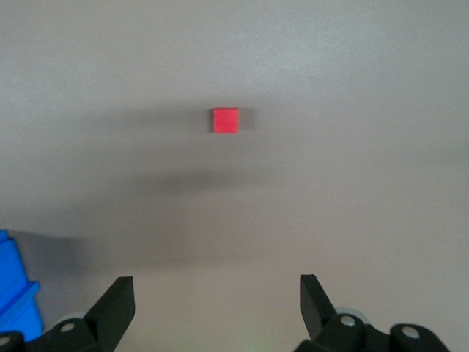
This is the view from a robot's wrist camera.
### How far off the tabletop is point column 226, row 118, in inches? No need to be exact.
1

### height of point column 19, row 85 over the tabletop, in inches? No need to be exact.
0

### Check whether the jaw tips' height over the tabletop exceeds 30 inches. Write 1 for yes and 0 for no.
0

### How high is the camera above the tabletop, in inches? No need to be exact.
18

